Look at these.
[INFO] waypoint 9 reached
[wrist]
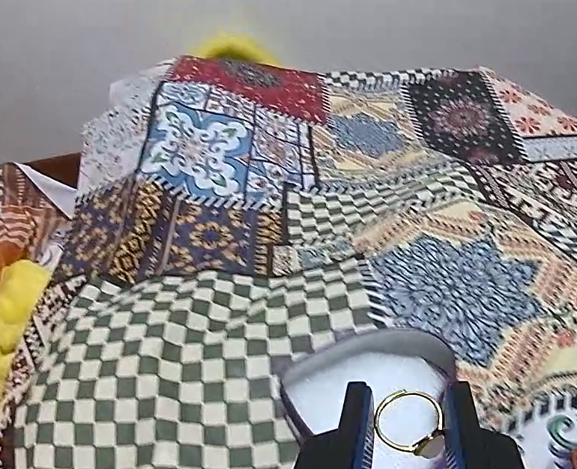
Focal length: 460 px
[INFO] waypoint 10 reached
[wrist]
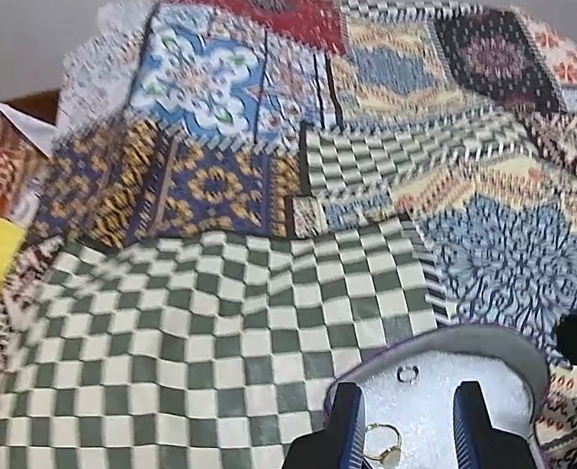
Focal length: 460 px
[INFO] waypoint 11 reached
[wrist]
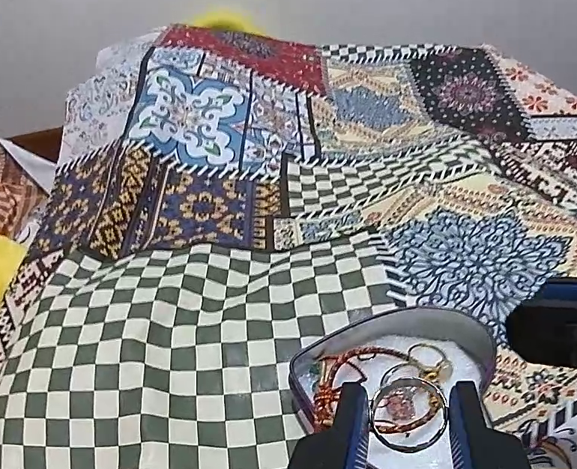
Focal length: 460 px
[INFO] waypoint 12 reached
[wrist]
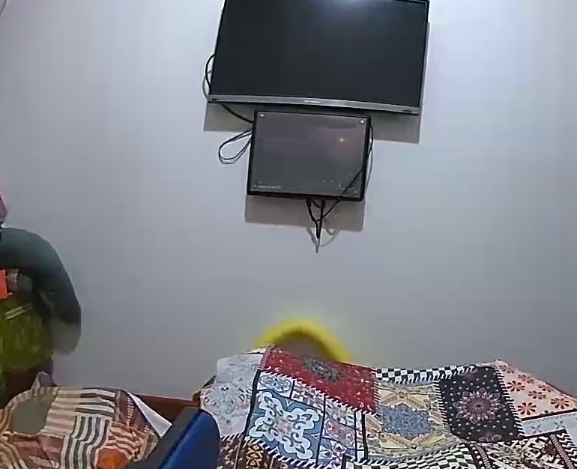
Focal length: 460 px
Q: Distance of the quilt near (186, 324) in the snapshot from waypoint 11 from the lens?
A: About 26.0cm.
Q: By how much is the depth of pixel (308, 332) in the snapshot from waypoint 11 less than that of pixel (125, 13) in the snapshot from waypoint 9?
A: 94.0cm.
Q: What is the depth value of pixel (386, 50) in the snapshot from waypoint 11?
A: About 72.4cm.
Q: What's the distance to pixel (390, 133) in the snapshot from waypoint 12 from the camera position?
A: About 155.1cm.
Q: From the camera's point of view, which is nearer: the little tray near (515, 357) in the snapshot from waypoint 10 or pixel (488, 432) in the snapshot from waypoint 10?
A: Pixel (488, 432) in the snapshot from waypoint 10.
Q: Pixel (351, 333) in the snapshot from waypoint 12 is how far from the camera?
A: About 161.4cm.
